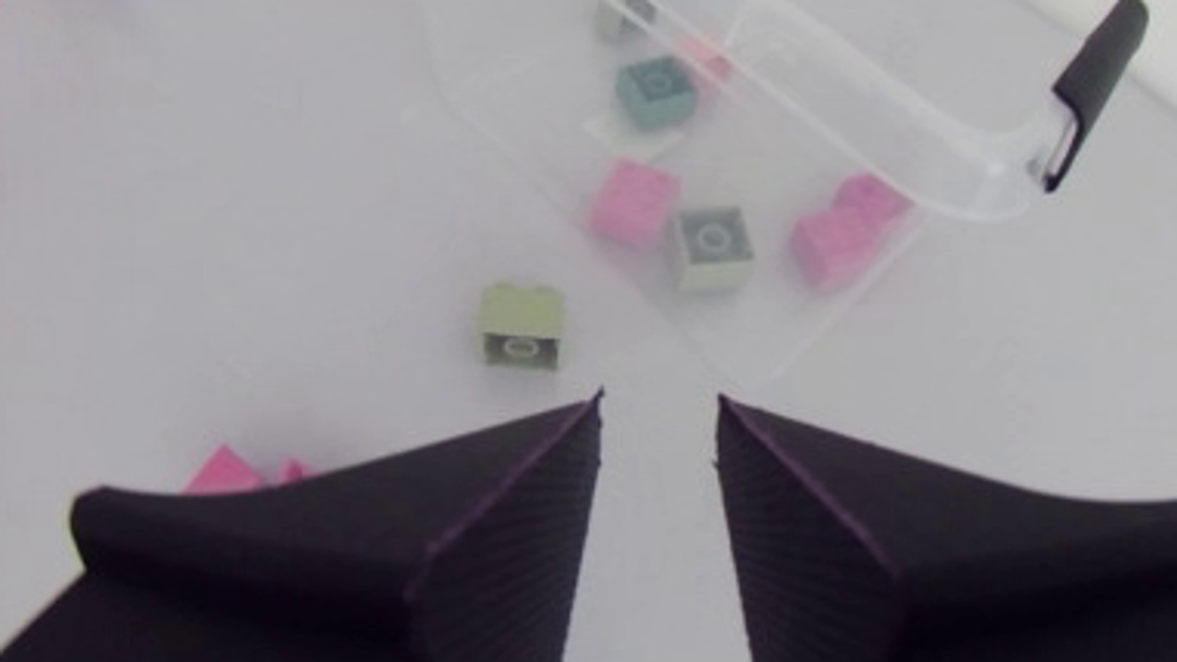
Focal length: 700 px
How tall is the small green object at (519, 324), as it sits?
About 3.1 centimeters
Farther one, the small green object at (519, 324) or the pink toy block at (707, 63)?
The small green object
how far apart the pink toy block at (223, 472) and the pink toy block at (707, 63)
About 20.6 centimeters
